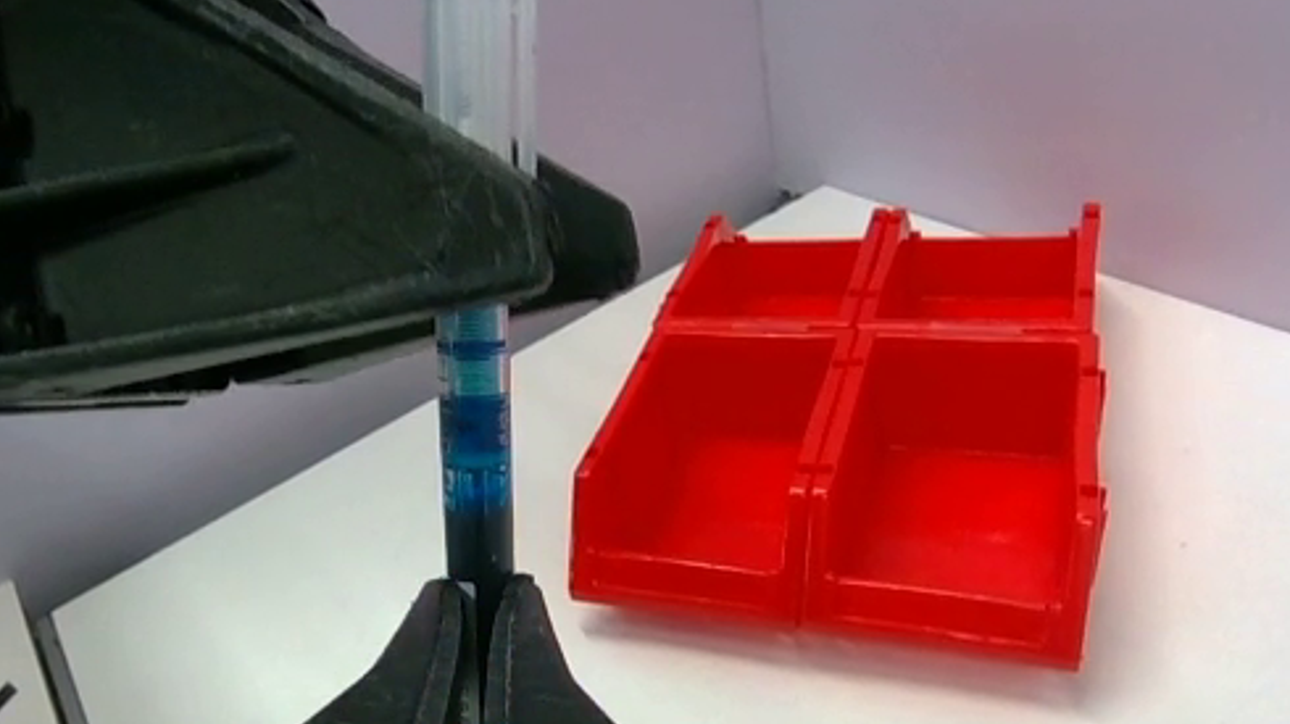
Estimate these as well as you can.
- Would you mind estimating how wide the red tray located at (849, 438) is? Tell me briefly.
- Just about 237 millimetres.
